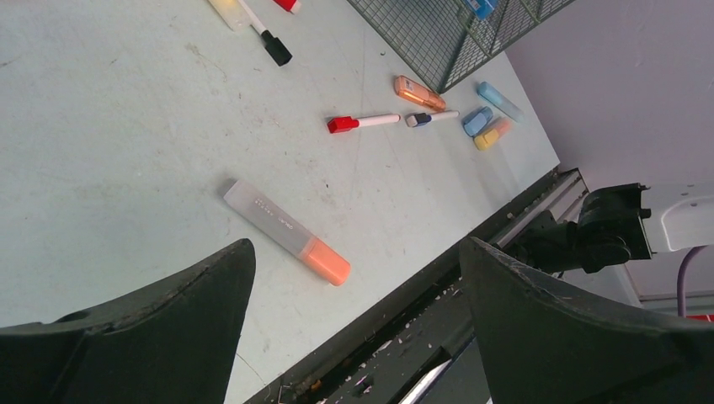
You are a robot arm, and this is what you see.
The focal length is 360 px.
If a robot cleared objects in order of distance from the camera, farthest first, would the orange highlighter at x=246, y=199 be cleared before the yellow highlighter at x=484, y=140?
no
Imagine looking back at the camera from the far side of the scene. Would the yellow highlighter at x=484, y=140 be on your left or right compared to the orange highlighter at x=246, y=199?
left
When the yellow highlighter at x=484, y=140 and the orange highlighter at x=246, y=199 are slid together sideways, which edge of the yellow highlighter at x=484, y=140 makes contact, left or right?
left
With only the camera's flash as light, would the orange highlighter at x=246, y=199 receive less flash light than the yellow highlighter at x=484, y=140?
no
